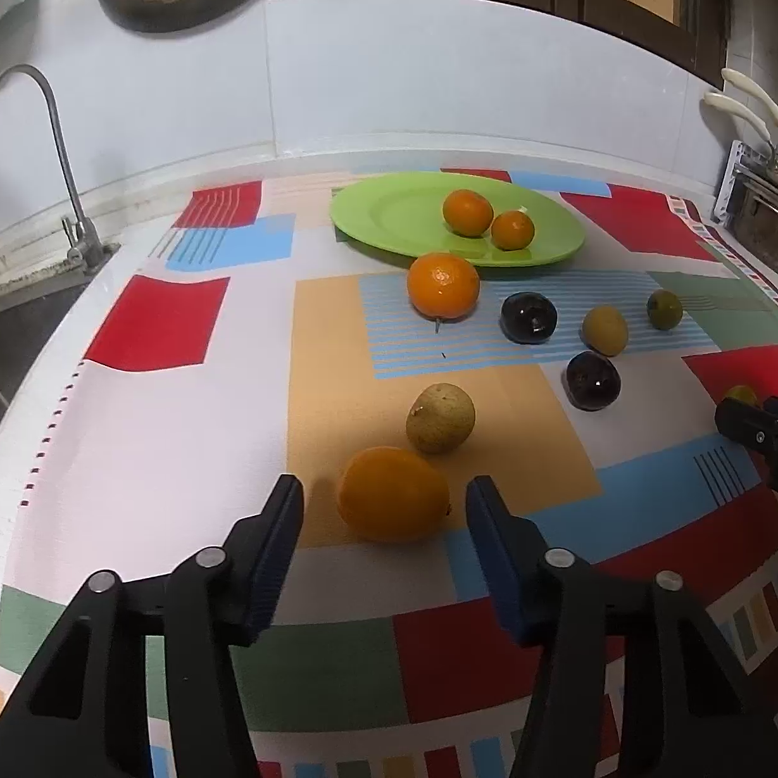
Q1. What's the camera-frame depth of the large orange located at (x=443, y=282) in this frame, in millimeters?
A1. The large orange located at (x=443, y=282) sits about 195 mm away.

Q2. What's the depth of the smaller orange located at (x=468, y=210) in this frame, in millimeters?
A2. The smaller orange located at (x=468, y=210) sits about 269 mm away.

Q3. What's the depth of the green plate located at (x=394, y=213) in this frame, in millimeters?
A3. The green plate located at (x=394, y=213) sits about 320 mm away.

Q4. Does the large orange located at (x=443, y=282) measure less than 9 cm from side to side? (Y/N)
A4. Y

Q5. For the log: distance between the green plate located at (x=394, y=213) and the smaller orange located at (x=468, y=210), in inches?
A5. Roughly 3 in.

